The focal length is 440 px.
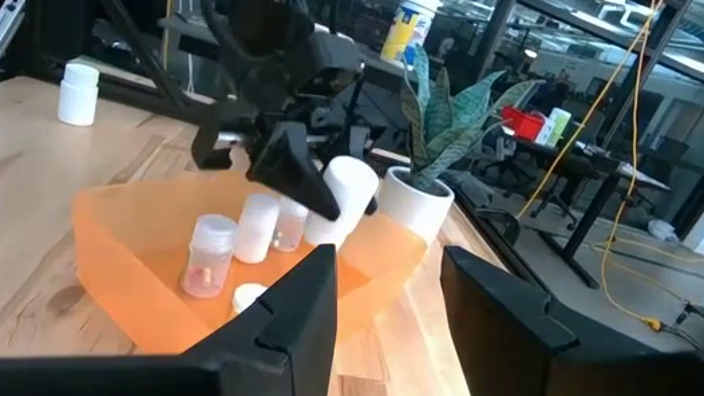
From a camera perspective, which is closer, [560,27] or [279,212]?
[279,212]

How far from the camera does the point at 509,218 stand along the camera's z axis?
0.750 m

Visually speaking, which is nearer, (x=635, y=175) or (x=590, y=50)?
(x=635, y=175)

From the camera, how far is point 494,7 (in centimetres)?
333.9

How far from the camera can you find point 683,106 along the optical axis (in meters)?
3.697

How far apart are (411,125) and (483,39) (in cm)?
323.8

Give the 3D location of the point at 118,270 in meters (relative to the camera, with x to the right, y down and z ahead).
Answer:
(-0.153, 0.048, 0.285)

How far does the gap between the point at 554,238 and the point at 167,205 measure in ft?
11.348

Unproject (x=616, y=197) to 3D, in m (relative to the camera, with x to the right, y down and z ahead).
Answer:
(2.049, -0.006, 3.327)

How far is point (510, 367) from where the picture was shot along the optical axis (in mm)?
70

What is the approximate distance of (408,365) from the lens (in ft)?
1.196

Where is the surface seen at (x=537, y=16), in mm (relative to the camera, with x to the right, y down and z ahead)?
(1475, -1444, 3381)

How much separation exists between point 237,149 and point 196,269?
0.100m

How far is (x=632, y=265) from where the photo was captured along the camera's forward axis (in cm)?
354.8

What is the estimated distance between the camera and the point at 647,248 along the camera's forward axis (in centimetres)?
407.6

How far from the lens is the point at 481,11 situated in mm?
3344

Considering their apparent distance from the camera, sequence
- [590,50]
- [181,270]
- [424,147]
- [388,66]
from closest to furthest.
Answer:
[181,270] < [424,147] < [388,66] < [590,50]

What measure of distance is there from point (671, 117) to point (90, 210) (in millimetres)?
4605

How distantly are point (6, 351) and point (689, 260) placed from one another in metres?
5.009

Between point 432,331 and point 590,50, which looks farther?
point 590,50

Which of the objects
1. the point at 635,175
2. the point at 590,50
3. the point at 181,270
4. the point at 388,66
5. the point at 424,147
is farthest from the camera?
the point at 590,50

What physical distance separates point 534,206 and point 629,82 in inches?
48.68

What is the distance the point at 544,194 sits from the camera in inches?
139.61
